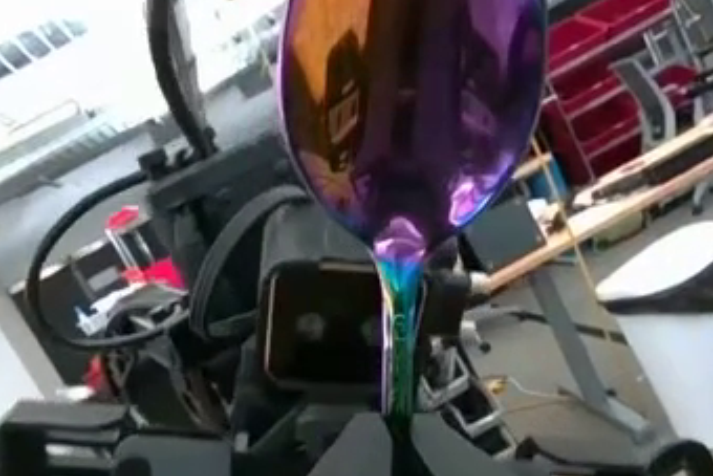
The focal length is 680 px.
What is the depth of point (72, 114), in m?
4.496
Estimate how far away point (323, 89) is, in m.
0.093
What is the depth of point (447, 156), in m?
0.095
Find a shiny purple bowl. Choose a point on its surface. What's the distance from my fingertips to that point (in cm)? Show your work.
Where the fingertips would meet: pixel (392, 441), depth ~ 10.9 cm
Shiny purple bowl: pixel (407, 91), depth ~ 9.2 cm
Forward = object depth - fingertip depth = 9.2 - 10.9 = -1.7 cm
Right of the fingertips ~ 0.1 cm
Down from the fingertips ~ -5.0 cm
Total distance = sqrt(forward**2 + right**2 + down**2) = sqrt((-1.7)**2 + 0.1**2 + (-5.0)**2) = 5.3 cm
